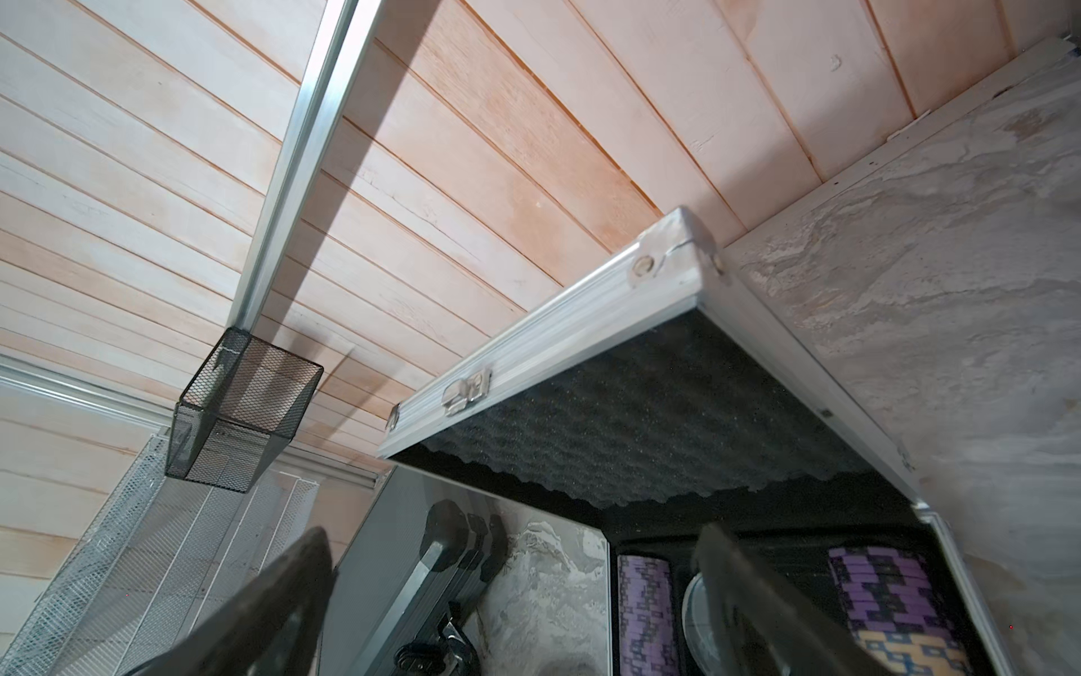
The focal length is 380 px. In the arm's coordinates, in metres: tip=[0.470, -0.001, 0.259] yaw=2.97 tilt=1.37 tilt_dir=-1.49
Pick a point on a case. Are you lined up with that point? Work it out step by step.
Case: pixel (647, 412)
Where the gripper would land if lowered straight down: (874, 656)
Offset right in the picture ~ 0.001 m
Offset up in the picture ~ 0.070 m
Picture right, in the arm's axes = (cos(yaw), sin(yaw)) = (cos(2.97), sin(2.97)) = (-0.985, 0.171)
Picture up, in the arm's axes = (-sin(yaw), cos(yaw)) = (-0.171, -0.985)
Move = offset right * picture right + offset up * picture up = 0.001 * (-0.985, 0.171) + 0.070 * (-0.171, -0.985) = (-0.013, -0.069) m
New position = tip + move = (0.470, -0.001) + (-0.013, -0.069) = (0.457, -0.070) m
Distance to move = sqrt((-0.013)**2 + (-0.069)**2) = 0.070 m
Lined up (within 0.02 m)? 0.070 >= 0.02, so no
